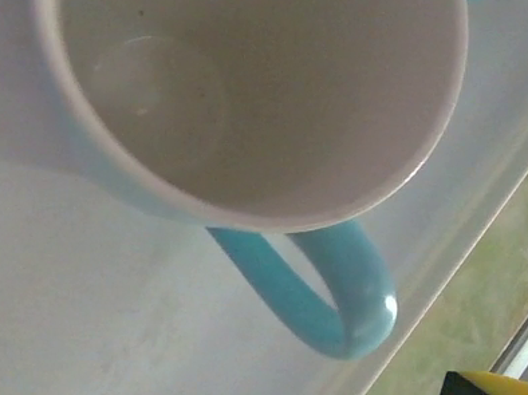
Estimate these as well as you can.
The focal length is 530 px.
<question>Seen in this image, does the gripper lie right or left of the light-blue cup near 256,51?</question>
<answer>Left</answer>
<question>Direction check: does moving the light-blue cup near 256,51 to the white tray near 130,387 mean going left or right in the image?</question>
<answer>Left</answer>
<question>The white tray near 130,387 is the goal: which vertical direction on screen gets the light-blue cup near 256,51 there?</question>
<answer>Down</answer>
